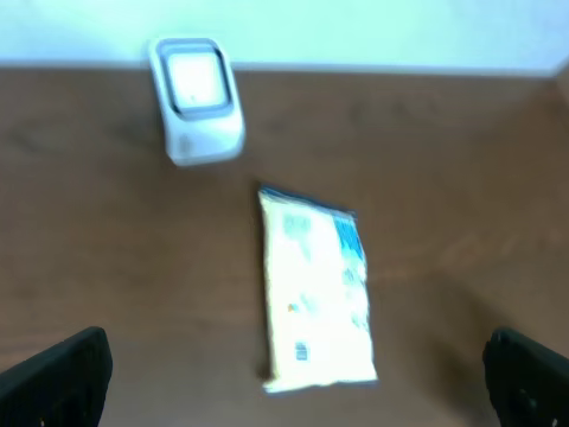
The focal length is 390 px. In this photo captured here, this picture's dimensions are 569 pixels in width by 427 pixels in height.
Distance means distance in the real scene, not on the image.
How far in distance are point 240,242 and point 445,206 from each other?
329 millimetres

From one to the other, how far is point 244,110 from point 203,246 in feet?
0.678

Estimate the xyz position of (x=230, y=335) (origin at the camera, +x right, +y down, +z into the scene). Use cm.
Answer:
(-5.8, 13.1, 41.6)

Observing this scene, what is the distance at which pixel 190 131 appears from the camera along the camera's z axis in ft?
1.418

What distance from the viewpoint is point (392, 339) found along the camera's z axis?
471mm

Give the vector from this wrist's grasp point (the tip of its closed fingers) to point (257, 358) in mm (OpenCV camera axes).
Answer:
(-30, 123, 320)

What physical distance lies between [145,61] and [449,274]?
510mm

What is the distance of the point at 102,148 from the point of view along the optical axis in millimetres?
452

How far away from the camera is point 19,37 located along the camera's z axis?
1.436ft

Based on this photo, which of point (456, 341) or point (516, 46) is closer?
point (456, 341)

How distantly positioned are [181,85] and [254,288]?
0.796ft

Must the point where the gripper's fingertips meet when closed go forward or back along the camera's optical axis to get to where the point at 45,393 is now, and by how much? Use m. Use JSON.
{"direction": "back", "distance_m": 0.022}

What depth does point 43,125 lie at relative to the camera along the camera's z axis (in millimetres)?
441

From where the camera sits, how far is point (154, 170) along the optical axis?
462 millimetres

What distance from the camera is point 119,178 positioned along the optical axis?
0.445 m

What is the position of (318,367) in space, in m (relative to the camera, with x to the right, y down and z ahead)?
(0.034, 0.152, 0.379)

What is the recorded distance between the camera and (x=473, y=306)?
1.735ft

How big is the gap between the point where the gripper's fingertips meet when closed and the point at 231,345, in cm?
33.9

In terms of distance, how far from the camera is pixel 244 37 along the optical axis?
20.53 inches

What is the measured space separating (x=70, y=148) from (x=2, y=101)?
3.61 inches

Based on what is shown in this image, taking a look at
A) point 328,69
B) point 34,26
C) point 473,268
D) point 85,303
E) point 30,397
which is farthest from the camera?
point 328,69

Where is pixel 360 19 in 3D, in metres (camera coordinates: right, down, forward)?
(0.109, -0.277, 0.545)

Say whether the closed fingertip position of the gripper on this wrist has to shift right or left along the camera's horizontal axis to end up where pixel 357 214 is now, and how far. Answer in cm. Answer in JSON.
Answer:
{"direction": "right", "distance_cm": 9.9}

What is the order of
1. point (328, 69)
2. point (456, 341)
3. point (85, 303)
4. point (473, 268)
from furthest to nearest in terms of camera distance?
point (328, 69) → point (473, 268) → point (456, 341) → point (85, 303)

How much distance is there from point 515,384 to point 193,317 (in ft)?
1.208

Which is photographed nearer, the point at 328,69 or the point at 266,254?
the point at 266,254
